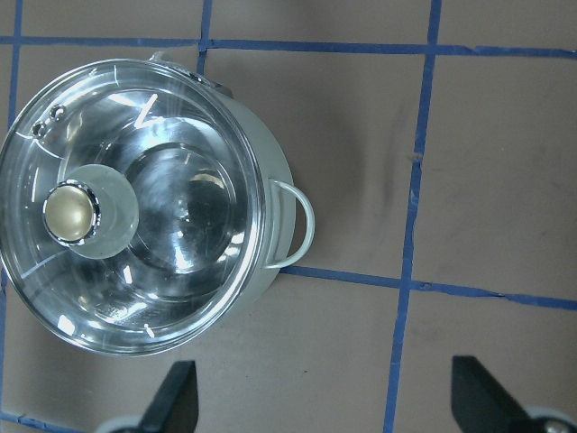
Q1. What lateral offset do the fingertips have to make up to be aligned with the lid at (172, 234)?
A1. left by 13.4 cm

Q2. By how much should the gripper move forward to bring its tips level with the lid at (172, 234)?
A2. 27.3 cm

